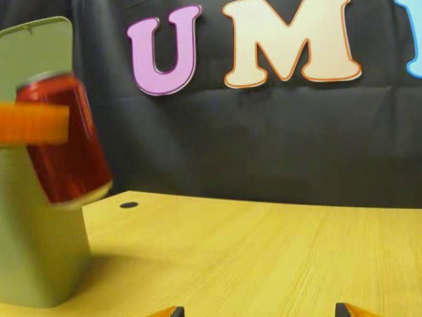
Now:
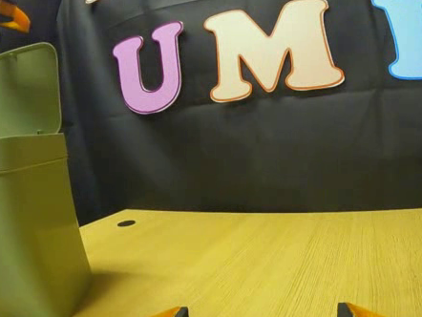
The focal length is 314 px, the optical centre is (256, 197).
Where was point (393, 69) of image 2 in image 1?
[411, 67]
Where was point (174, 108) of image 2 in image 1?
[186, 91]
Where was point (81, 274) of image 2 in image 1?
[80, 256]
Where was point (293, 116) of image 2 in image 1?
[307, 108]
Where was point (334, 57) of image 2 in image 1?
[353, 51]
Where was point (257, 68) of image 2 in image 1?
[274, 56]
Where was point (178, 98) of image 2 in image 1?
[190, 82]
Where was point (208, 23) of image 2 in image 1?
[227, 8]
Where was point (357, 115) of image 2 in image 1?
[372, 110]
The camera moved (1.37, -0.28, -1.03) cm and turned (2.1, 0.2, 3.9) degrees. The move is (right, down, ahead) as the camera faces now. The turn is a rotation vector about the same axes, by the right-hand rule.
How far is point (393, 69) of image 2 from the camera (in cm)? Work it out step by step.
Same point in image 1: (411, 67)
Lens distortion: too large to triangulate
Depth ≈ 63.4 cm
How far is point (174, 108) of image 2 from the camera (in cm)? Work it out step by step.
Same point in image 1: (186, 91)
Lens distortion: too large to triangulate
Depth ≈ 86.7 cm
